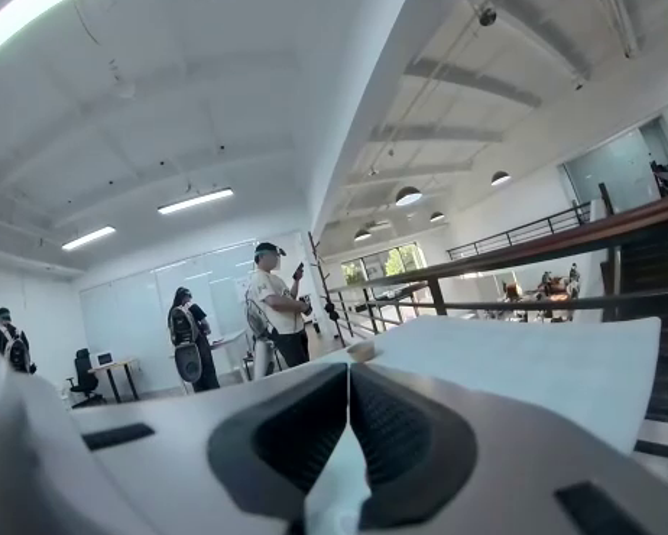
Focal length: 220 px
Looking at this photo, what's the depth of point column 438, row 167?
532 cm

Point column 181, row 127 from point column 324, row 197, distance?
233 cm

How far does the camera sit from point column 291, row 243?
426 cm

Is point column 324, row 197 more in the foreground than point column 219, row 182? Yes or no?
Yes

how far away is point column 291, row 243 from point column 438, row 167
452 cm

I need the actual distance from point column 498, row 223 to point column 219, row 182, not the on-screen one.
702 cm

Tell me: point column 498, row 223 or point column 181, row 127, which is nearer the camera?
Point column 181, row 127

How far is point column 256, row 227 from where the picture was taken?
411 cm

